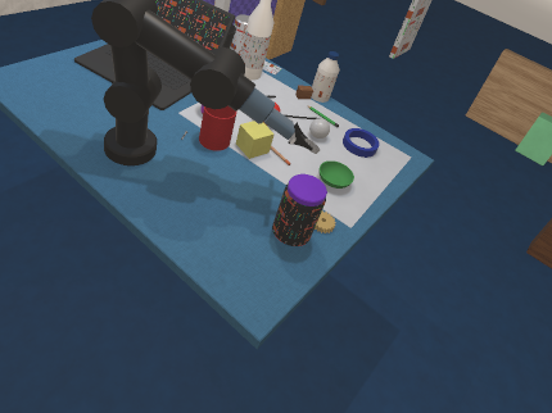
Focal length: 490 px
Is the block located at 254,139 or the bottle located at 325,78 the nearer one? The block
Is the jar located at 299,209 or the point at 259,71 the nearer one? The jar located at 299,209
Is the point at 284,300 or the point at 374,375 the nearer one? The point at 284,300
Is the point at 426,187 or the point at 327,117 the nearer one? The point at 327,117
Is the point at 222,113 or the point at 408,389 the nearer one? The point at 222,113
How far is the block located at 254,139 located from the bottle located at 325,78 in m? ~0.38 meters
